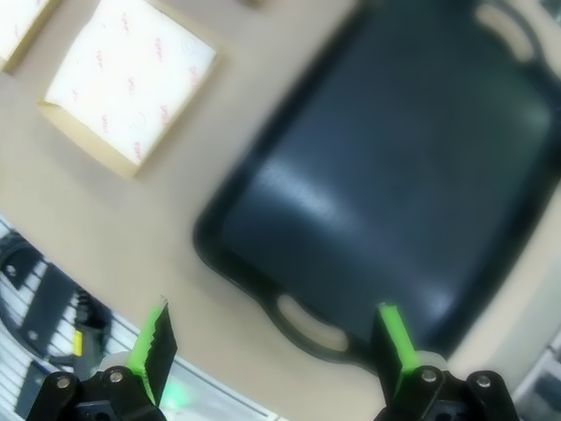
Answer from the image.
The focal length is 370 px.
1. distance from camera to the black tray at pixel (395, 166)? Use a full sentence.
From the viewpoint of this photo, the black tray at pixel (395, 166) is 33.4 centimeters away.
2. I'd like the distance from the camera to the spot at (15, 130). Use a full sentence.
The distance from the camera to the spot at (15, 130) is 31.1 centimeters.
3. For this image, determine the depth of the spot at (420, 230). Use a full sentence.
From where the picture was taken, the spot at (420, 230) is about 34.2 centimeters away.
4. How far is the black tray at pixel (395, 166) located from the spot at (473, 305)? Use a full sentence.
The black tray at pixel (395, 166) and the spot at (473, 305) sit about 17.0 centimeters from each other.
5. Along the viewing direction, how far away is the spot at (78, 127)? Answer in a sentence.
The camera's distance to the spot at (78, 127) comes out to 31.0 centimeters.
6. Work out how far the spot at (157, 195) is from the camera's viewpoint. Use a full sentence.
The range from the camera to the spot at (157, 195) is 32.9 centimeters.
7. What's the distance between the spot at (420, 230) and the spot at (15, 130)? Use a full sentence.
Measured in 3D, the distance from the spot at (420, 230) to the spot at (15, 130) is 43.2 centimeters.
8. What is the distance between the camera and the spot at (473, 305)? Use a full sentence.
From the viewpoint of this photo, the spot at (473, 305) is 34.0 centimeters away.
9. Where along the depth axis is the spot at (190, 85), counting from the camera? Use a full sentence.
In camera coordinates, the spot at (190, 85) has a depth of 31.9 centimeters.
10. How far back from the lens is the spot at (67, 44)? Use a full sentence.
The camera sees the spot at (67, 44) at a depth of 30.5 centimeters.
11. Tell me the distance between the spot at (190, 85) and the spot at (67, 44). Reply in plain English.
Straight-line distance, the spot at (190, 85) to the spot at (67, 44): 14.5 centimeters.
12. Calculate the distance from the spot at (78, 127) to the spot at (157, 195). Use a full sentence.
The real-world distance between the spot at (78, 127) and the spot at (157, 195) is approximately 10.6 centimeters.
